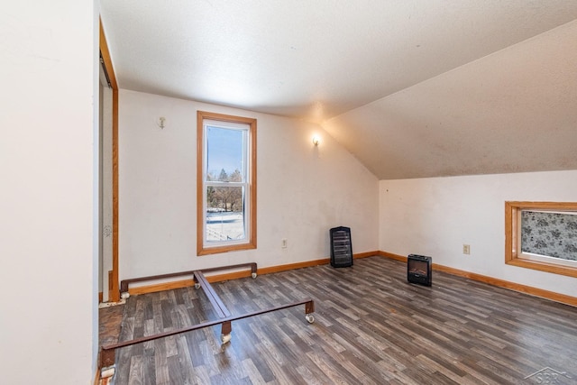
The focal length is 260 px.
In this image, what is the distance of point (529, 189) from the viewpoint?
114 inches

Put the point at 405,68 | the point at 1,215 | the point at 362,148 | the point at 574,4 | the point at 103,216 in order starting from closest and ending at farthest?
1. the point at 1,215
2. the point at 574,4
3. the point at 405,68
4. the point at 103,216
5. the point at 362,148

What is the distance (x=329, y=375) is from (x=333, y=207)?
279cm

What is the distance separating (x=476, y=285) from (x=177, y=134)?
3.99m

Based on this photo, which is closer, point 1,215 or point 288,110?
point 1,215

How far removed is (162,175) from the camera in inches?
118

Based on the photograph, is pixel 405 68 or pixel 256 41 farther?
pixel 405 68

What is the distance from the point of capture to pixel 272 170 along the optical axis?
12.1 feet

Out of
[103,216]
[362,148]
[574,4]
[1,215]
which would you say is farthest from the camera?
[362,148]

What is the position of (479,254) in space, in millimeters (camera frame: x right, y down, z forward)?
(2415, 788, 3305)

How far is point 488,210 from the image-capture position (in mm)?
3246

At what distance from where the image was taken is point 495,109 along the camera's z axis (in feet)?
7.86

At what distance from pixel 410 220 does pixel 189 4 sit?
395cm

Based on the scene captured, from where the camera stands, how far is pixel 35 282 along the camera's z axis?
1.25 meters

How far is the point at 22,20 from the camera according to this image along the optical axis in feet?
4.05

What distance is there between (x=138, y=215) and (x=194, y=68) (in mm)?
1668

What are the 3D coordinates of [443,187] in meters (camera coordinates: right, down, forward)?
(2.21, -0.06, 3.73)

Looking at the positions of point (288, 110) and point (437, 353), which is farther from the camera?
point (288, 110)

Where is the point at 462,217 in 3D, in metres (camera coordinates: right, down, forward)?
(2.33, 0.34, 3.49)

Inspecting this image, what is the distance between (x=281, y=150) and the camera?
377 centimetres

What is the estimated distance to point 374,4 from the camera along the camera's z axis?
5.05ft

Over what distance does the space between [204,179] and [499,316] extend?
11.0 ft

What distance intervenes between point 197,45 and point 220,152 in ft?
5.23
